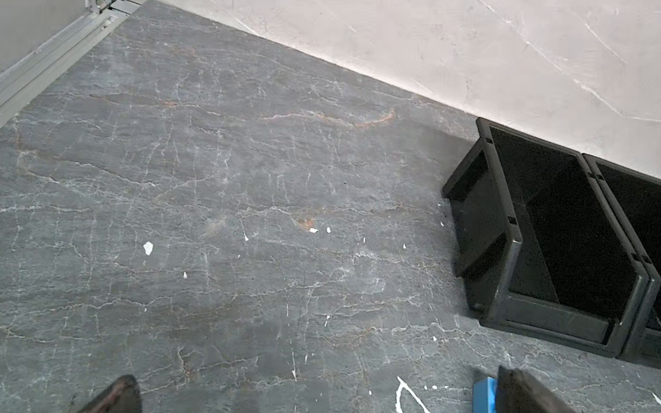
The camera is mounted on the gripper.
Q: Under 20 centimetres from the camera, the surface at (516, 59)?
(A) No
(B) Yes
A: (A) No
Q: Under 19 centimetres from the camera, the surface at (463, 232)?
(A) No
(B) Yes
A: (A) No
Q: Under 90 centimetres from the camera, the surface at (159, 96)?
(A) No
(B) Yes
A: (B) Yes
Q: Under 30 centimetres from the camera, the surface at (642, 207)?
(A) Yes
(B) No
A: (B) No
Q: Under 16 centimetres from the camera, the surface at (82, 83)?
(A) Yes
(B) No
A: (B) No
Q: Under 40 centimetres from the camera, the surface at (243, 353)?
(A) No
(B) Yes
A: (B) Yes
